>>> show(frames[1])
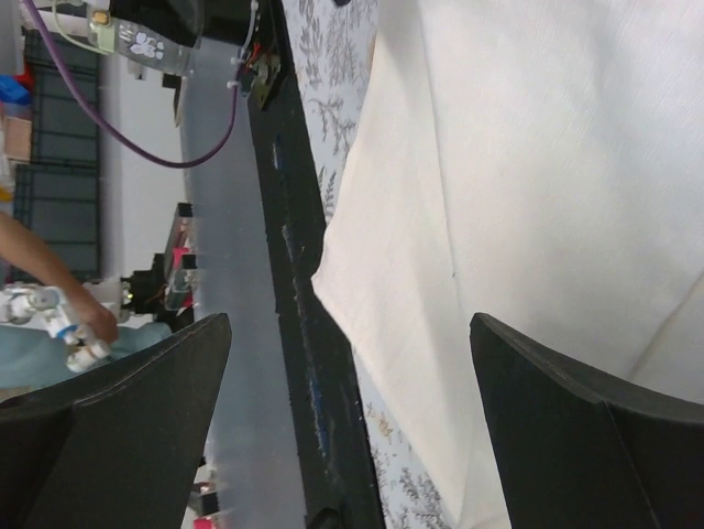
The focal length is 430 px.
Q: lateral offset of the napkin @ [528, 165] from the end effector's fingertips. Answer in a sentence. The horizontal offset in the image from the tool tip to the napkin @ [528, 165] is 0.071 metres right.
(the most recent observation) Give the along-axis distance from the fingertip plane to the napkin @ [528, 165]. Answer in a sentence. The approach-axis offset between the TCP and the napkin @ [528, 165] is 0.060 metres.
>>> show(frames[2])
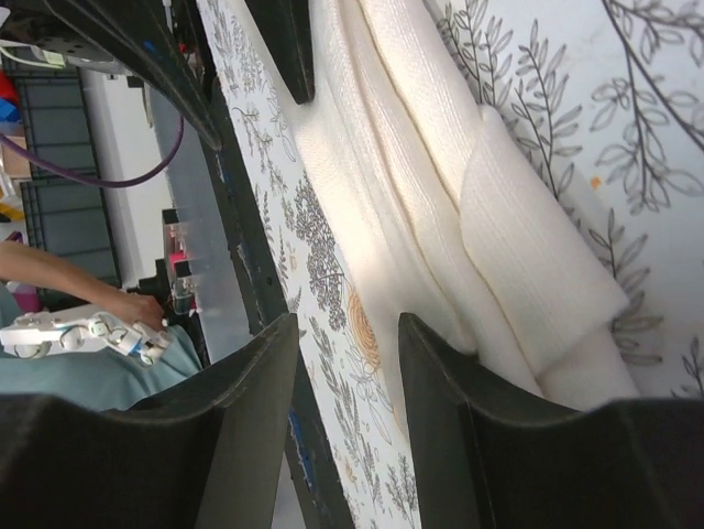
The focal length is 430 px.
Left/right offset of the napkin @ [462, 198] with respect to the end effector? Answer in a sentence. The side offset from the fingertips to the napkin @ [462, 198] works out to 0.029 metres right.
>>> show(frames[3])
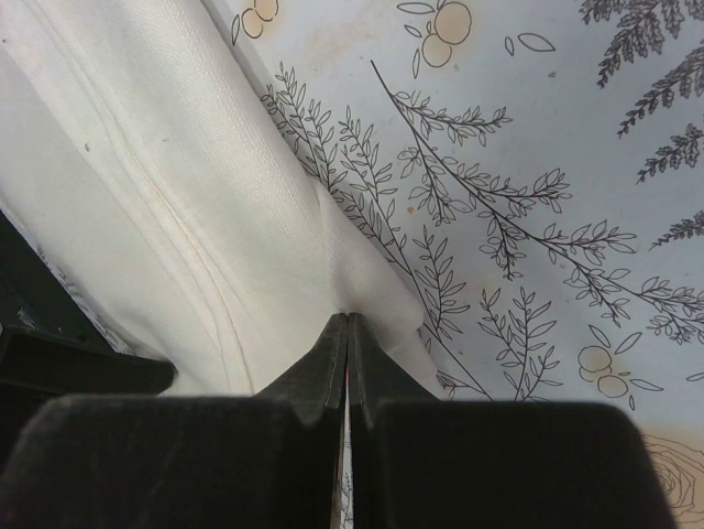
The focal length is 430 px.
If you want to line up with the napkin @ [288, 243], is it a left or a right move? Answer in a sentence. Aligning the TCP with the napkin @ [288, 243] requires a shift to the left.
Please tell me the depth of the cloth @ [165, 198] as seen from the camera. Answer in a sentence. The photo places the cloth @ [165, 198] at a depth of 0.179 metres.
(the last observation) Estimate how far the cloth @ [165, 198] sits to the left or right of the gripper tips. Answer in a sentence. Relative to the jaws, the side-to-side position of the cloth @ [165, 198] is 0.076 metres left.
